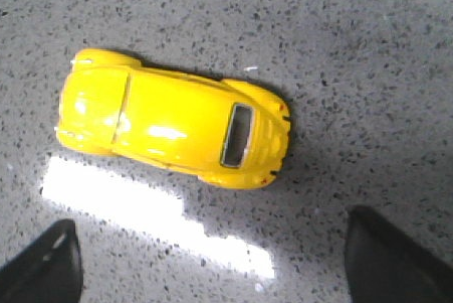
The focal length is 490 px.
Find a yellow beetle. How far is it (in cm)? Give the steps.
Location: (219, 132)
Edges: (63, 91), (287, 147)
Span in the image = sqrt((287 - 63)^2 + (147 - 91)^2) = 231 px
True span: about 10.2 cm
Depth = focal length * true span / span in the image = 490 * 10.2 / 231 = 21.6 cm
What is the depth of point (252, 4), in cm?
23.4
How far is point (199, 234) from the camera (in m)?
0.23
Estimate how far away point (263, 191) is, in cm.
22.9
